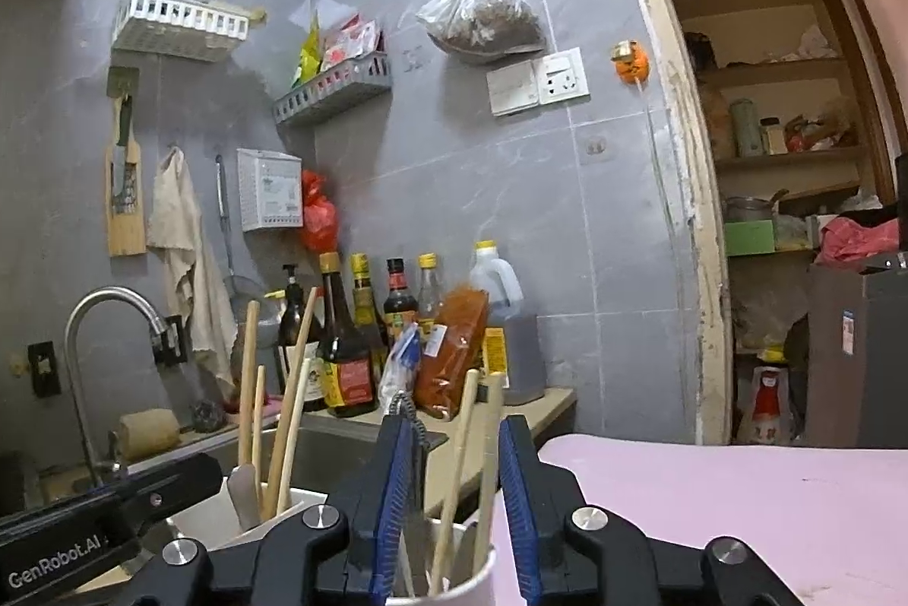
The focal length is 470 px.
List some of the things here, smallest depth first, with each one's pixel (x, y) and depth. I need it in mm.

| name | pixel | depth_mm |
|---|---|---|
| wooden chopstick | [248, 395] | 251 |
| silver faucet | [159, 328] | 489 |
| wooden cutting board | [126, 232] | 638 |
| white plastic jug | [511, 348] | 688 |
| beige cloth | [197, 293] | 699 |
| brown plastic package | [455, 341] | 703 |
| clear plastic bag | [399, 374] | 715 |
| gray plastic basket | [350, 82] | 785 |
| white plastic basket | [270, 182] | 819 |
| red plastic bag | [319, 230] | 904 |
| brown plastic package | [719, 118] | 1574 |

